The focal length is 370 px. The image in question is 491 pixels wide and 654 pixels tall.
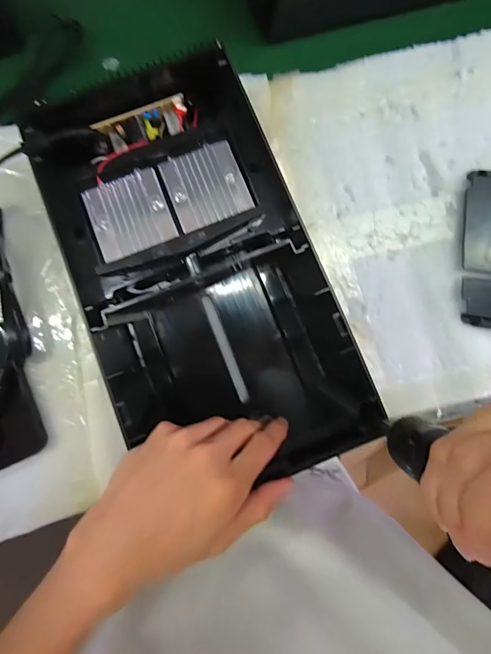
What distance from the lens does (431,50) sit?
422mm

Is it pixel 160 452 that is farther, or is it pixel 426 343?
pixel 426 343

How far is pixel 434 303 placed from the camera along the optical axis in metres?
0.454

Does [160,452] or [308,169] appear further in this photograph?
[308,169]

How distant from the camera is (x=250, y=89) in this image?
402 mm

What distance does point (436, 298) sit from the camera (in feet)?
1.485

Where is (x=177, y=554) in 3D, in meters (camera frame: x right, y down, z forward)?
(-0.044, 0.129, 0.257)

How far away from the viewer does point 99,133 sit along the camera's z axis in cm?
30.4

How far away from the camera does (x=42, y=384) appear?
42.0cm

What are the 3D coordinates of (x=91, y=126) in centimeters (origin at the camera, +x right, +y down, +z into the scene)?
(-14.4, -19.1, 30.1)

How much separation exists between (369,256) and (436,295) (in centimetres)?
8.6

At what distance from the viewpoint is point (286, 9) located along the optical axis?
0.355m

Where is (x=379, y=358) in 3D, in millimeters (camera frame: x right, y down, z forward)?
(150, 22, 455)

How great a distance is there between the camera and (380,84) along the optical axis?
424 millimetres

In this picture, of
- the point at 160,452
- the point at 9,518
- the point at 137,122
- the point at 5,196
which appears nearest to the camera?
the point at 160,452

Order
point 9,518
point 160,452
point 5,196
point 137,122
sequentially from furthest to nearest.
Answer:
point 9,518, point 5,196, point 137,122, point 160,452

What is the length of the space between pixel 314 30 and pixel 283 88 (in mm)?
89

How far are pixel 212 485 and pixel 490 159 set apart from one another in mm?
485

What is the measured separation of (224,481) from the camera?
26.0 cm

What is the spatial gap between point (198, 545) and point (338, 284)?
0.966ft

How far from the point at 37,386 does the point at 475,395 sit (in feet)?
1.622

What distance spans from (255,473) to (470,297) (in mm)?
332

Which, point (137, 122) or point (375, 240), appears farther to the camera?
point (375, 240)
